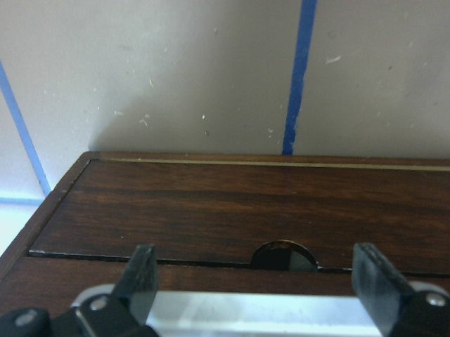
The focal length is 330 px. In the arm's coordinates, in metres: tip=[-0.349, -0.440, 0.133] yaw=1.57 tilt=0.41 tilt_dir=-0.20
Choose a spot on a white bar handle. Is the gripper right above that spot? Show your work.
White bar handle: pixel (260, 309)
Going straight down, the gripper lands at: (260, 119)
Error right in the picture ~ 0.004 m
Error up in the picture ~ -0.031 m
Picture right, in the arm's axes = (cos(yaw), sin(yaw)) = (cos(1.57), sin(1.57)) = (0.001, 1.000)
Picture up, in the arm's axes = (-sin(yaw), cos(yaw)) = (-1.000, 0.001)
Move = error right * picture right + error up * picture up = 0.004 * (0.001, 1.000) + (-0.031) * (-1.000, 0.001) = (0.031, 0.004) m
Target = tip + move = (-0.349, -0.440) + (0.031, 0.004) = (-0.318, -0.436) m
Distance to move = sqrt(0.031**2 + 0.004**2) = 0.031 m
Lined up (within 0.02 m)? 0.031 >= 0.02, so no
